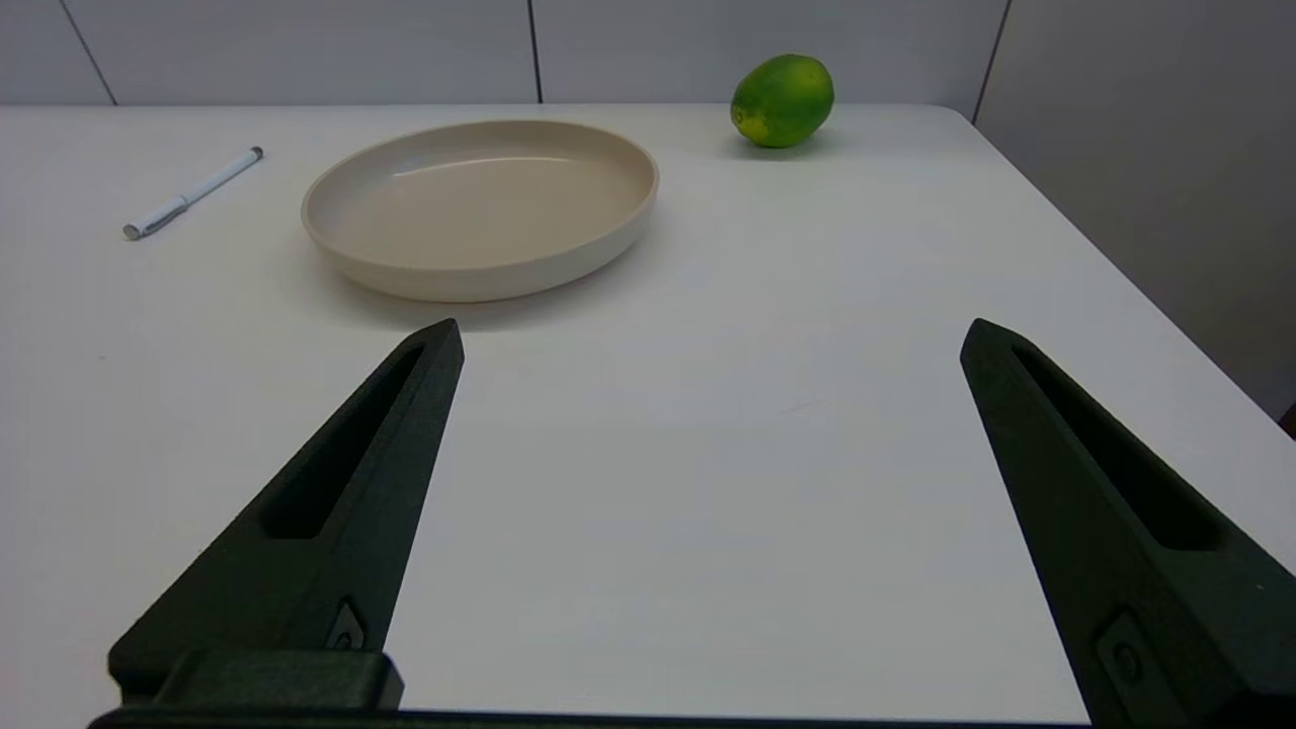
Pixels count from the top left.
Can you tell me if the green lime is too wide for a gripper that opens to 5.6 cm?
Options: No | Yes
Yes
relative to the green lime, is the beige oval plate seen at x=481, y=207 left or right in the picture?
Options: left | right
left
